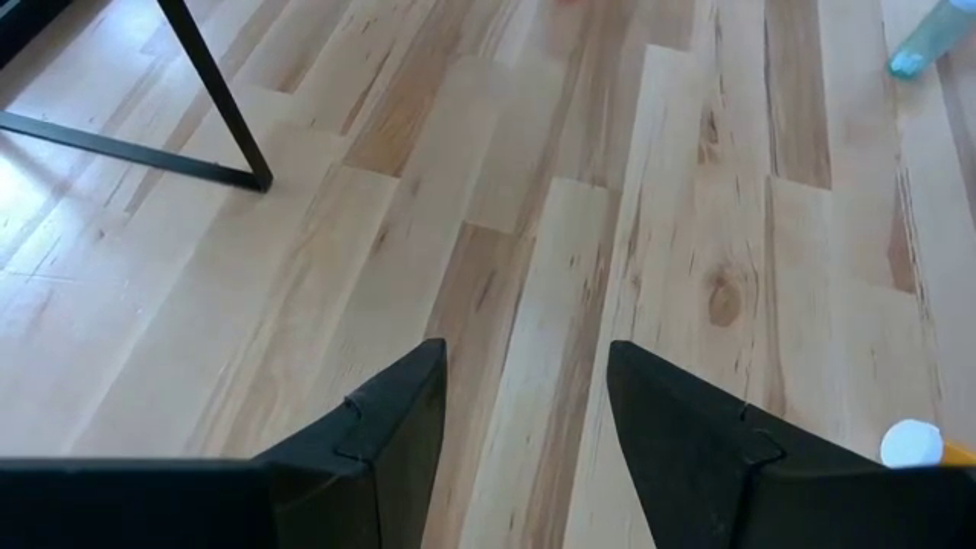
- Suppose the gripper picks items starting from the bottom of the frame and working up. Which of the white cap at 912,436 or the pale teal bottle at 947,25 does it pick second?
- The pale teal bottle
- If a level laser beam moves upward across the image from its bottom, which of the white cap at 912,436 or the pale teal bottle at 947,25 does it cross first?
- The white cap
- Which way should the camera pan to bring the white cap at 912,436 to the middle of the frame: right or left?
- Right
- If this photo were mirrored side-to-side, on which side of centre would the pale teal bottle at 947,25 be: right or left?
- Left
